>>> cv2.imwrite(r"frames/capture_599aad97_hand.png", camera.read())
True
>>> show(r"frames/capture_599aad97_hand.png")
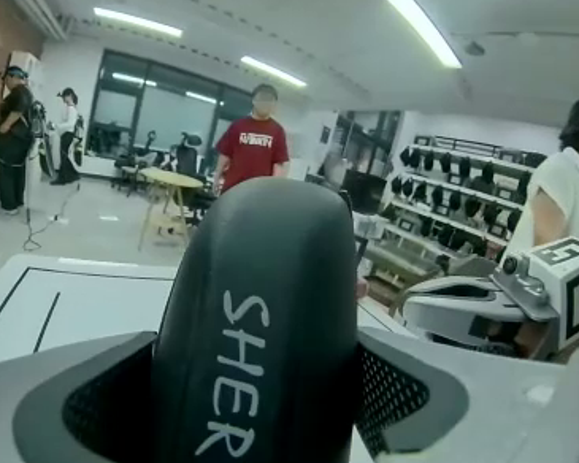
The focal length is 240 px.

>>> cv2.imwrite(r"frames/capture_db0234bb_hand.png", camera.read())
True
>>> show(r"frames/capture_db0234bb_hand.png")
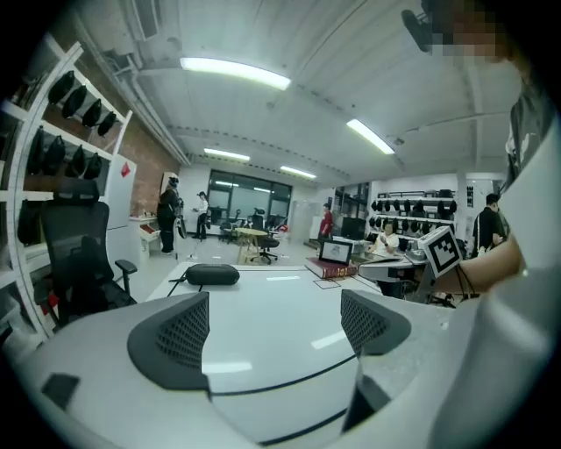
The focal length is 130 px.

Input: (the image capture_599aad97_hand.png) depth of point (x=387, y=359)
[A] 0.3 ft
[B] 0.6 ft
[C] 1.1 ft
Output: A
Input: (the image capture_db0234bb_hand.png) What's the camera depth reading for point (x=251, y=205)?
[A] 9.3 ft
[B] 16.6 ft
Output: B
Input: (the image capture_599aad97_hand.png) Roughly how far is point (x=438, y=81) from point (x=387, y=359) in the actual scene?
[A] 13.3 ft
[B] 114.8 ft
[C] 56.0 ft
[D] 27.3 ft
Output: A
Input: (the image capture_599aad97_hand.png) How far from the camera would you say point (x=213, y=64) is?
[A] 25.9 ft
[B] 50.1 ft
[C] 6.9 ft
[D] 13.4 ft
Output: D
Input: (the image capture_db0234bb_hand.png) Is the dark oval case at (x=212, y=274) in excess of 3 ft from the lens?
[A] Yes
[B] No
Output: B
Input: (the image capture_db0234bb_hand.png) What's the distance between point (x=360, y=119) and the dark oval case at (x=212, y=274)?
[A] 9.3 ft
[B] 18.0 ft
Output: A
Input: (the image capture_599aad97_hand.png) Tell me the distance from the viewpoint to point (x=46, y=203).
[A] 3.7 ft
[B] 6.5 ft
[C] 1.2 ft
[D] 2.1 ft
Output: B
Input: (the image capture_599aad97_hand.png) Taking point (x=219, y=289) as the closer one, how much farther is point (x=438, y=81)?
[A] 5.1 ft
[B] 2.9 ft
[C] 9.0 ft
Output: C
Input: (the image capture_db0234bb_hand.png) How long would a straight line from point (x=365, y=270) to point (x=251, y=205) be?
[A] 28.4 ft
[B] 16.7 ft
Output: B
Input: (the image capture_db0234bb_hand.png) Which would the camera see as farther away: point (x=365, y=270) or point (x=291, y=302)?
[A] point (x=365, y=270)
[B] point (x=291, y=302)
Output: B
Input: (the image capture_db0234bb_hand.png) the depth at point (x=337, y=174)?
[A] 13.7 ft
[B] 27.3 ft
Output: A
